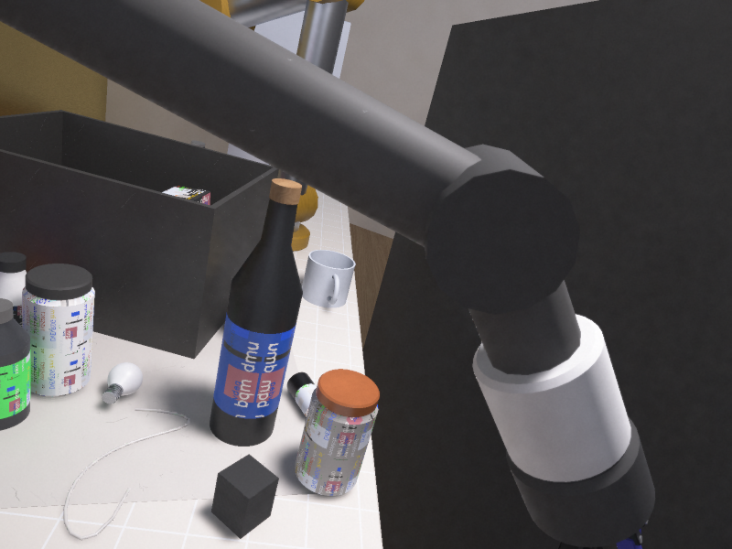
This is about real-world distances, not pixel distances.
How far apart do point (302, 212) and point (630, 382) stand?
80.9 cm

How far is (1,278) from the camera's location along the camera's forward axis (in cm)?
60.2

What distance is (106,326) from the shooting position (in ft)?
2.396

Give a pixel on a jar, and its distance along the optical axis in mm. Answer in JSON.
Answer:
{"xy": [59, 328], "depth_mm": 566}

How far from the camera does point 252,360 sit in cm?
55.9

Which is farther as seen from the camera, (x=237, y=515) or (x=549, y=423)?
(x=237, y=515)

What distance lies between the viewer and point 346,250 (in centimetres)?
127.8

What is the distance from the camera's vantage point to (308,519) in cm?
53.5

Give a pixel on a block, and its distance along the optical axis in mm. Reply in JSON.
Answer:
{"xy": [244, 495], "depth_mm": 479}

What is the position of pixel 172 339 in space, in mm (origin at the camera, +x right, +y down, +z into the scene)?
(-265, 88, 726)

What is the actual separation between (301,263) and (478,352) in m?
0.878

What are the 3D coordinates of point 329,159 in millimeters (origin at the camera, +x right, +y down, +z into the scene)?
(-15, -47, 215)

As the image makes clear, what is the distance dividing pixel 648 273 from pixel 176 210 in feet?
1.759

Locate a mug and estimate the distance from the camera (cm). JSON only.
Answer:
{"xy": [328, 279], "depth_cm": 95.2}

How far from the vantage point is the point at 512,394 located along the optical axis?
0.811 ft

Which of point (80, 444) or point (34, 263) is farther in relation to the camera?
point (34, 263)

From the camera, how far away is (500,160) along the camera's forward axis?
218 millimetres

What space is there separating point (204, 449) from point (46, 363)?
19.6 cm

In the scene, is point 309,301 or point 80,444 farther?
point 309,301

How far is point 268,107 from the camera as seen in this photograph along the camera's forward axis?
20.9 centimetres
